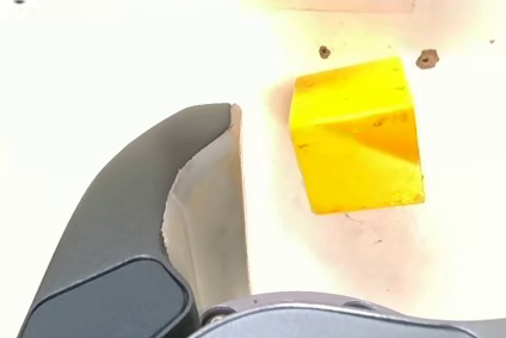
Looking through the camera, the yellow cube is about 6 inches away.
